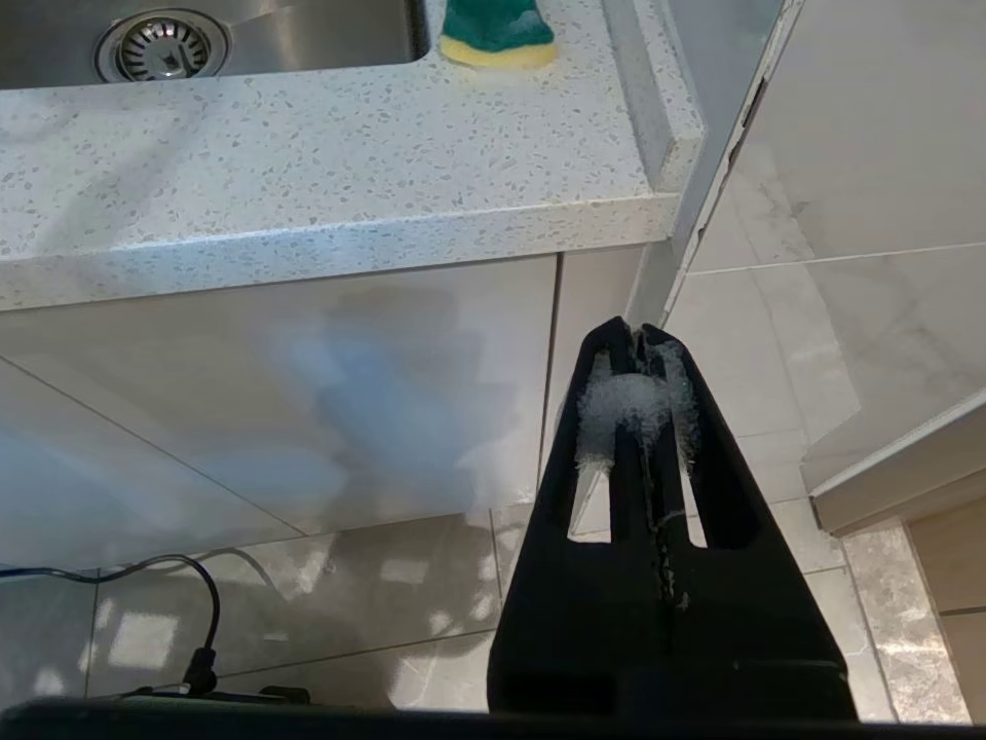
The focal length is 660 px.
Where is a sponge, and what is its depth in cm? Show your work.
Pixel: (496, 32)
Endpoints: (441, 34), (553, 34)
Apparent size = 553 - 441 = 112 px
Real size ~ 5.4 cm
Distance from the camera = focal length * real size / apparent size = 660 * 5.4 / 112 = 31.8 cm
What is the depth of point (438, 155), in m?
0.305
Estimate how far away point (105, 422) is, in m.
0.463
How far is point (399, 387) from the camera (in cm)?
49.5
